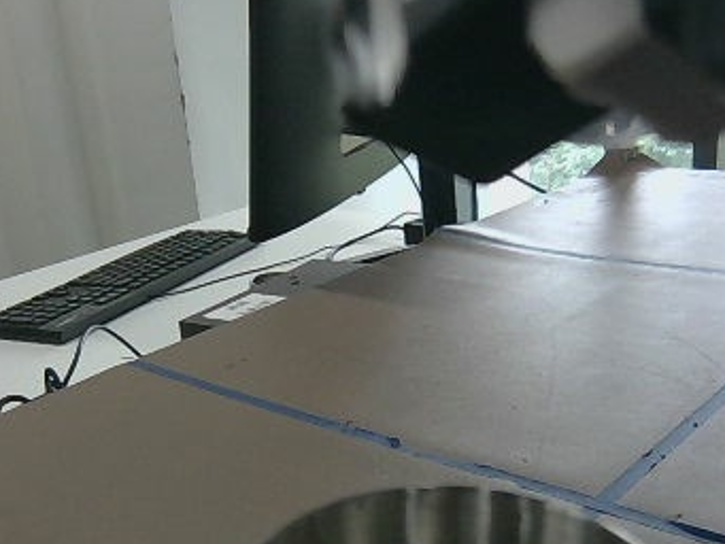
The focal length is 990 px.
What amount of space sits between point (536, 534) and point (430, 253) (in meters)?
0.786

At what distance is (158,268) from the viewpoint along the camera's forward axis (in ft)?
4.407

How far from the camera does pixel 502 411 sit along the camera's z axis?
0.618 m

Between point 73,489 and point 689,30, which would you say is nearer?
point 689,30

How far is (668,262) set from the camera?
35.21 inches

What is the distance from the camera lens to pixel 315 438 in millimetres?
602

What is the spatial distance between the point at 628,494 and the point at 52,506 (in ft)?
1.033

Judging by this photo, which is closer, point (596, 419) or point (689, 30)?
point (689, 30)

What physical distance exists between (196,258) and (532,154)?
4.067ft

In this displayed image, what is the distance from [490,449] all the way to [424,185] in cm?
61.4

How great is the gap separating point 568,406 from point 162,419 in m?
0.264

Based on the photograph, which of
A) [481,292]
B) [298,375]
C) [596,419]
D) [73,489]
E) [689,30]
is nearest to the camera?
[689,30]

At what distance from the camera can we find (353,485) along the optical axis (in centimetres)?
54.1

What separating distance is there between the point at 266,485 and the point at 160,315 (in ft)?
2.251

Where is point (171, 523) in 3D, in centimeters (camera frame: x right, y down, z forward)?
(-10.2, 13.4, 51.5)

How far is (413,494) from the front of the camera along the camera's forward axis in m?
0.215

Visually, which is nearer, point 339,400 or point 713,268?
point 339,400

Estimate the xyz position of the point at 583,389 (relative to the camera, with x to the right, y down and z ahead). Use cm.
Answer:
(14.4, 7.7, 64.1)

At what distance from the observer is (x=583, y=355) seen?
2.289 feet

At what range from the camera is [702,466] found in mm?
531

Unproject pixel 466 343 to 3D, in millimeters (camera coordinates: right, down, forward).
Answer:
(78, 54, 740)

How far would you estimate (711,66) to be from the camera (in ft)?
0.332

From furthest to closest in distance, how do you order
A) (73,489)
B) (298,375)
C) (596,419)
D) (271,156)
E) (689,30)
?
(271,156), (298,375), (596,419), (73,489), (689,30)
